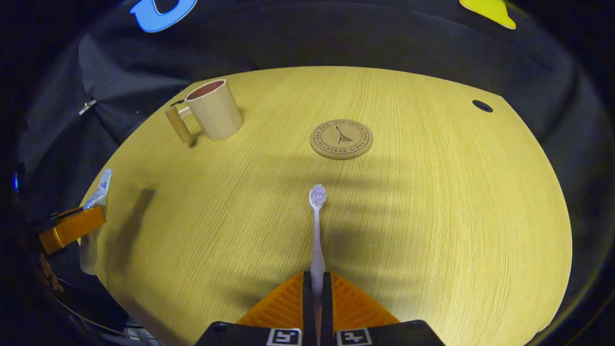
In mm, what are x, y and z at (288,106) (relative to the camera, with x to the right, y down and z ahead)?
(-37, -149, 383)

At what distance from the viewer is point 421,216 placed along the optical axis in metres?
0.197

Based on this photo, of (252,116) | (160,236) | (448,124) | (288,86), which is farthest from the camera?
(288,86)

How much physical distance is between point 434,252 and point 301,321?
6.49 inches

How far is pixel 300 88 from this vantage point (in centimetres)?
43.8

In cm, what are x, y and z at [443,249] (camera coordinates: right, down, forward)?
(14.4, 8.8, 16.5)

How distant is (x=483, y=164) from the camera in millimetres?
226

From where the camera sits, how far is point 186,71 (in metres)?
0.615

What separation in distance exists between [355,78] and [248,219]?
43.9 centimetres

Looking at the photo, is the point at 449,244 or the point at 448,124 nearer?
the point at 449,244

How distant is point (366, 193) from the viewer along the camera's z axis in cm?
22.9

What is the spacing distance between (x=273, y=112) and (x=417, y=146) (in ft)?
0.874

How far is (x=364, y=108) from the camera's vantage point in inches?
13.65

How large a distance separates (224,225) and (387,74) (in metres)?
0.534

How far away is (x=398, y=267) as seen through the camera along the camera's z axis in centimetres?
16.4

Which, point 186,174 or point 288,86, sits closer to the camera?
point 186,174

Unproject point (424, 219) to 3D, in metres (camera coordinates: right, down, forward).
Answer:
(0.129, 0.055, 0.194)

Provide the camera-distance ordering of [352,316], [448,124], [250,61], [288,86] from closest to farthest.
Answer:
[352,316] < [448,124] < [288,86] < [250,61]

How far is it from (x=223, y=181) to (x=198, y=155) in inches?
4.11

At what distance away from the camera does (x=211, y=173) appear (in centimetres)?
28.9

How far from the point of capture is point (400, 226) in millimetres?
194

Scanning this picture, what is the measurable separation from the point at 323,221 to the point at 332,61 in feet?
1.703

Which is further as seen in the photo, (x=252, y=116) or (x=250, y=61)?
(x=250, y=61)
